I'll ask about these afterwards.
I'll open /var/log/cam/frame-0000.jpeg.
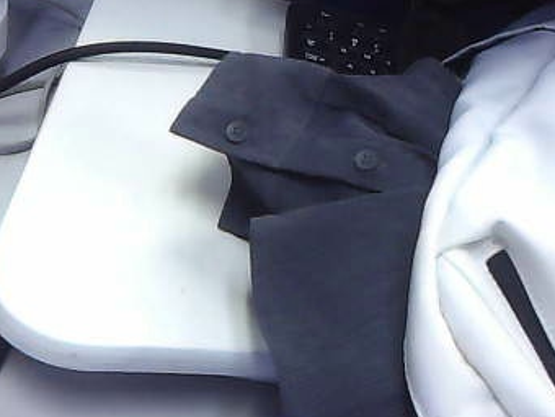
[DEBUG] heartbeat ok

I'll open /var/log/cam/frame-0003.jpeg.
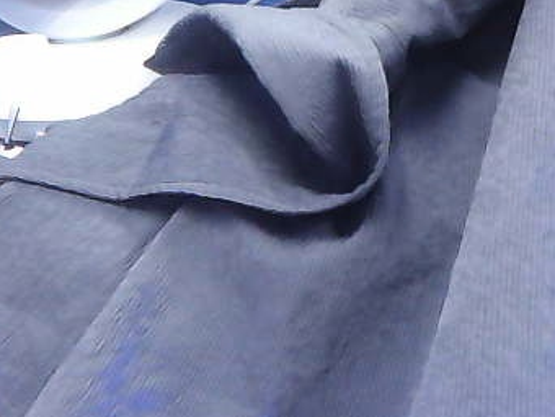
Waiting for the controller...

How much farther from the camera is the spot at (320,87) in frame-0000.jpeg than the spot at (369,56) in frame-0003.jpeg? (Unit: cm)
13.4

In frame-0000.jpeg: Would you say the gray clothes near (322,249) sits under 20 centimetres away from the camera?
Nope

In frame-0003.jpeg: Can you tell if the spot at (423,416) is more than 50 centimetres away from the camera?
Nope

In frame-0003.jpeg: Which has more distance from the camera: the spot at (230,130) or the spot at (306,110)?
spot at (230,130)

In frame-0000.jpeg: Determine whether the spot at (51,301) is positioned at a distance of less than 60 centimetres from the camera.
Yep

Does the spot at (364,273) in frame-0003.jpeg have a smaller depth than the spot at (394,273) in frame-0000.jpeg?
Yep

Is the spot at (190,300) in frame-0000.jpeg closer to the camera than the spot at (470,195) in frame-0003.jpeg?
Nope

